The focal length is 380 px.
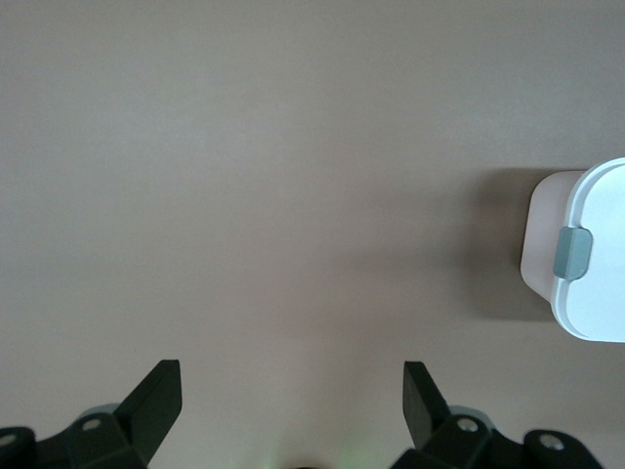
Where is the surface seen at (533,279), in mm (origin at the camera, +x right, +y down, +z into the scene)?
(330, 62, 569)

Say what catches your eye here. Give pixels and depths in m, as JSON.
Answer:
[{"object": "box", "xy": [591, 258], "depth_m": 0.471}]

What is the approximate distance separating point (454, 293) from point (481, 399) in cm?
21.2

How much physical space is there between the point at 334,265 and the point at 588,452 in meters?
0.538

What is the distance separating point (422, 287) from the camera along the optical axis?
63.7cm

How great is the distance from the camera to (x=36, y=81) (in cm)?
57.0

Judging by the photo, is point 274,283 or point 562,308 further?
point 274,283

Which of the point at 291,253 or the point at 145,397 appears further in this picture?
the point at 291,253

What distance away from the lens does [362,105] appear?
579mm

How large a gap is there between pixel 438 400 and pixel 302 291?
0.524 m

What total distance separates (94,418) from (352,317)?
22.09 inches

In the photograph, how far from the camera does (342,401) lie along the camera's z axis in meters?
0.679

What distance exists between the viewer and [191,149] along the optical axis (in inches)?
23.29

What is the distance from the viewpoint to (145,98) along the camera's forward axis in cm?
57.6

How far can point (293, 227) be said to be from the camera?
616mm

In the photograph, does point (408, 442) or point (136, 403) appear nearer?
point (136, 403)

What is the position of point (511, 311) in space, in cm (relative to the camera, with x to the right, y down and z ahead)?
(33.6, 12.4, 64.6)

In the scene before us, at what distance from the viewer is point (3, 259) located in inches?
24.62
